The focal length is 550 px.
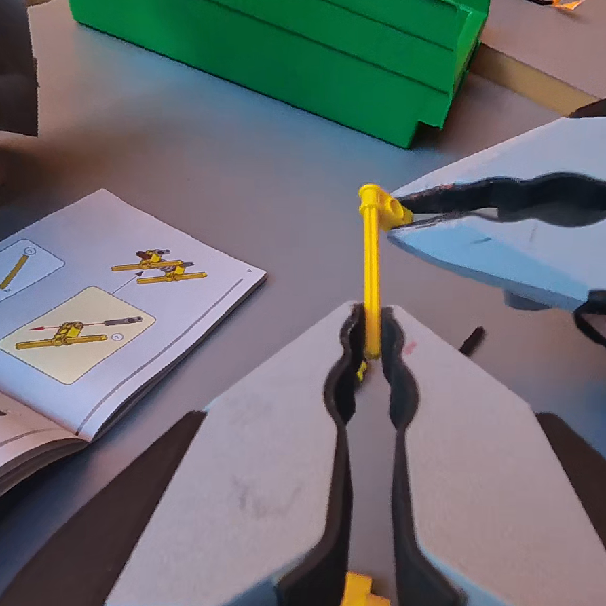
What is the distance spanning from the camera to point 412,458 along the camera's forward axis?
0.082m

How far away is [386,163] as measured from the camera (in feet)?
1.296

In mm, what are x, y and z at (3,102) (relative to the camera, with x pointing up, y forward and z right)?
(90, 290, -136)

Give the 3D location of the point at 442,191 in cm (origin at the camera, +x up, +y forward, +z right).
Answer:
(3.4, 17.2, 4.5)

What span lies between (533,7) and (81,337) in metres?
0.665

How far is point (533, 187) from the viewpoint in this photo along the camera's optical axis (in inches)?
6.67

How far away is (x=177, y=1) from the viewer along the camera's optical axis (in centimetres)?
40.9

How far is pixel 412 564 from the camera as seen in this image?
0.219ft

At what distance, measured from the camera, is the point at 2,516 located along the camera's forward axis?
0.617 ft

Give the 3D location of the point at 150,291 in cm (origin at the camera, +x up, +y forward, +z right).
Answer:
(0.3, 26.7, -6.7)

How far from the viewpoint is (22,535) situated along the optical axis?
18.4 centimetres

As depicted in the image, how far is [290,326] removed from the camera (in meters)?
0.269

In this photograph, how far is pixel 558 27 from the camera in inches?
24.76
